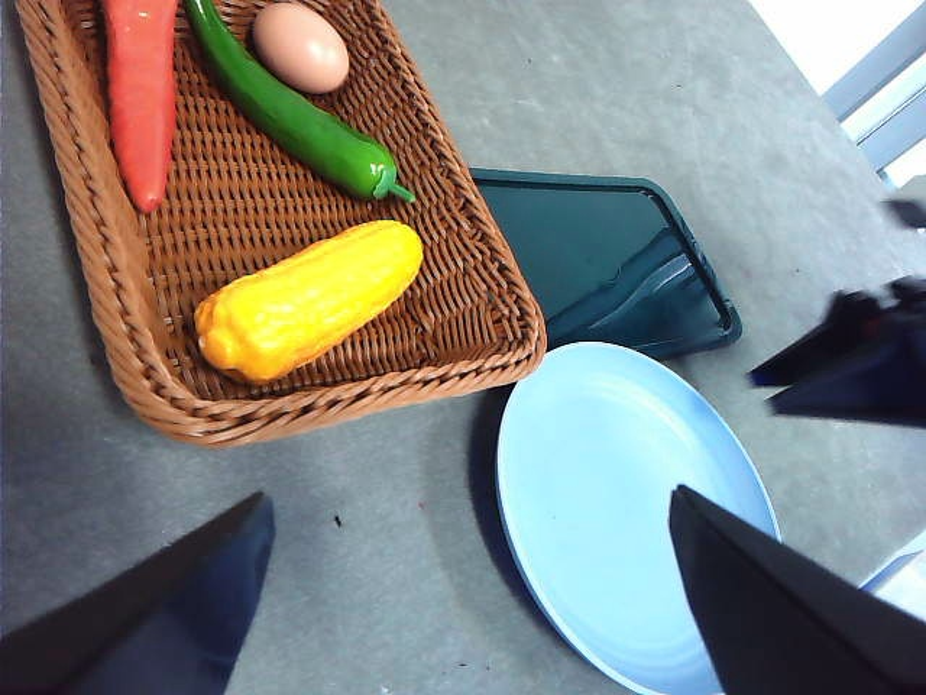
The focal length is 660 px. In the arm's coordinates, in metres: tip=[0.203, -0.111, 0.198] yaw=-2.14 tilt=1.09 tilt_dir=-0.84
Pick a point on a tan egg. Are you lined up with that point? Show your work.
Tan egg: pixel (300, 45)
Going straight down, the gripper lands: below the picture
Offset right in the picture ≈ -0.056 m
Offset up in the picture ≈ 0.321 m
Picture right, in the arm's axes = (cos(yaw), sin(yaw)) = (cos(-2.14), sin(-2.14)) = (-0.539, -0.842)
Picture up, in the arm's axes = (-sin(yaw), cos(yaw)) = (0.842, -0.539)
Move = offset right · picture right + offset up · picture up = -0.056 · (-0.539, -0.842) + 0.321 · (0.842, -0.539) = (0.300, -0.126) m
Target = tip + move = (0.203, -0.111) + (0.300, -0.126) = (0.503, -0.237) m
Distance to move = √(0.300² + (-0.126)²) = 0.325 m
Lined up (within 0.02 m)? 0.325 ≥ 0.02, so no
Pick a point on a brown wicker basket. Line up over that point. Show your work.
Brown wicker basket: pixel (86, 233)
Going straight down, the gripper lands: below the picture
Offset right in the picture ≈ -0.105 m
Offset up in the picture ≈ 0.130 m
Picture right, in the arm's axes = (cos(yaw), sin(yaw)) = (cos(-2.14), sin(-2.14)) = (-0.539, -0.842)
Picture up, in the arm's axes = (-sin(yaw), cos(yaw)) = (0.842, -0.539)
Move = offset right · picture right + offset up · picture up = -0.105 · (-0.539, -0.842) + 0.130 · (0.842, -0.539) = (0.166, 0.018) m
Target = tip + move = (0.203, -0.111) + (0.166, 0.018) = (0.369, -0.093) m
Distance to move = √(0.166² + 0.018²) = 0.167 m
Lined up to begin with (within 0.02 m)? 0.167 ≥ 0.02, so no
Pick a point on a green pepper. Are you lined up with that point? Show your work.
Green pepper: pixel (291, 116)
Going straight down, the gripper lands: below the picture
Offset right in the picture ≈ -0.049 m
Offset up in the picture ≈ 0.271 m
Picture right, in the arm's axes = (cos(yaw), sin(yaw)) = (cos(-2.14), sin(-2.14)) = (-0.539, -0.842)
Picture up, in the arm's axes = (-sin(yaw), cos(yaw)) = (0.842, -0.539)
Move = offset right · picture right + offset up · picture up = -0.049 · (-0.539, -0.842) + 0.271 · (0.842, -0.539) = (0.255, -0.105) m
Target = tip + move = (0.203, -0.111) + (0.255, -0.105) = (0.458, -0.216) m
Distance to move = √(0.255² + (-0.105)²) = 0.276 m
Lined up (within 0.02 m)? 0.276 ≥ 0.02, so no
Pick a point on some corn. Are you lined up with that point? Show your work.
Corn: pixel (308, 300)
Going straight down, the gripper lands: below the picture
Offset right in the picture ≈ -0.023 m
Offset up in the picture ≈ 0.136 m
Picture right, in the arm's axes = (cos(yaw), sin(yaw)) = (cos(-2.14), sin(-2.14)) = (-0.539, -0.842)
Picture up, in the arm's axes = (-sin(yaw), cos(yaw)) = (0.842, -0.539)
Move = offset right · picture right + offset up · picture up = -0.023 · (-0.539, -0.842) + 0.136 · (0.842, -0.539) = (0.127, -0.054) m
Target = tip + move = (0.203, -0.111) + (0.127, -0.054) = (0.330, -0.165) m
Distance to move = √(0.127² + (-0.054)²) = 0.138 m
Lined up (within 0.02 m)? 0.138 ≥ 0.02, so no
